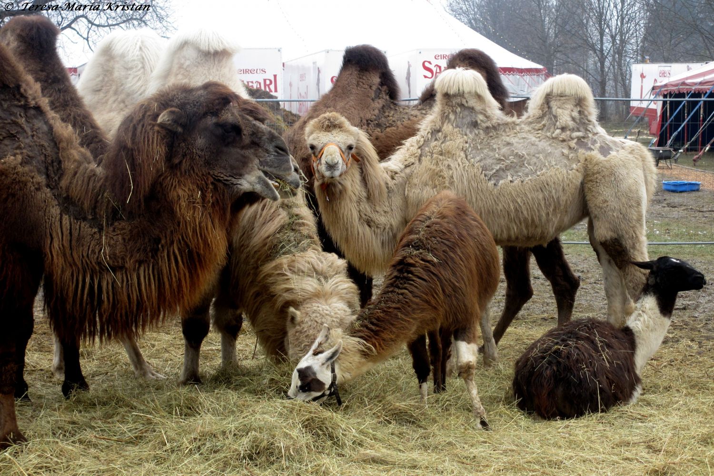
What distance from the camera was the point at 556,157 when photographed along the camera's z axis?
5.98 metres

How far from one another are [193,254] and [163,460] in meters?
1.14

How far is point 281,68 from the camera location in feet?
53.1

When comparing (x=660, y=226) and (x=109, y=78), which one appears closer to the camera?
(x=109, y=78)

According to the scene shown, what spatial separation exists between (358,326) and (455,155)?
2189mm

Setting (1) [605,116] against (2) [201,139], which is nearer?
(2) [201,139]

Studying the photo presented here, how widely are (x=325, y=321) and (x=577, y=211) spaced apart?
8.74 ft

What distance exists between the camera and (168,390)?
199 inches

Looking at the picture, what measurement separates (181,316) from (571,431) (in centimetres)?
267

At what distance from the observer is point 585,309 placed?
7.90 m

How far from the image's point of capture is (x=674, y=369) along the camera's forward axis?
19.2 feet

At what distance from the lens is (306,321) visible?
4594 millimetres

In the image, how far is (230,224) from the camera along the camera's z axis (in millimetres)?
4332

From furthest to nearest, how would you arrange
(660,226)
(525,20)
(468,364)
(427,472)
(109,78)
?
(525,20), (660,226), (109,78), (468,364), (427,472)

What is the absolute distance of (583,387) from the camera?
4691 mm

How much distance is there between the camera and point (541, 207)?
5.93m

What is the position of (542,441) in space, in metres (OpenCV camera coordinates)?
(1.09, 1.19, 4.21)

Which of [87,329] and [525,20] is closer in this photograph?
[87,329]

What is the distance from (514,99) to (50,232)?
10.5 metres

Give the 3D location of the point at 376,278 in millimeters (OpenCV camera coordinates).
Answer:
(269, 551, 9820)

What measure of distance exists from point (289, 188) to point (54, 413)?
6.80 feet

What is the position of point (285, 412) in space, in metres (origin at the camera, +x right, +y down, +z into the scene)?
(-0.40, 0.99, 4.09)

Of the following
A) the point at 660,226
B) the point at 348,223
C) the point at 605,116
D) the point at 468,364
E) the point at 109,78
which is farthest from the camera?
the point at 605,116
